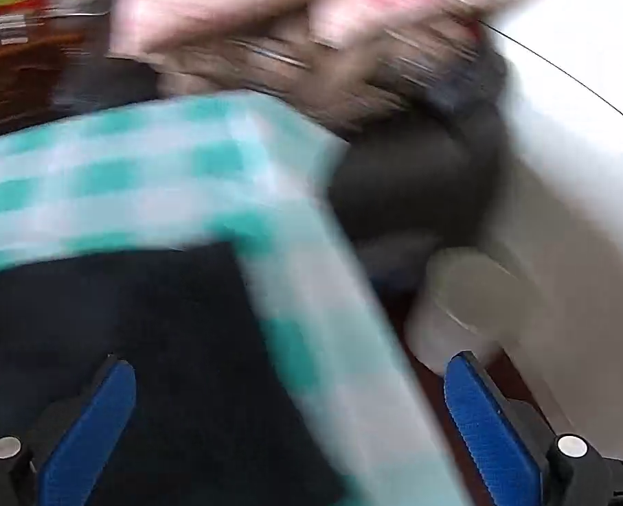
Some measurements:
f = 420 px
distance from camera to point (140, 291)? 251 millimeters
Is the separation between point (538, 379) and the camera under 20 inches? no
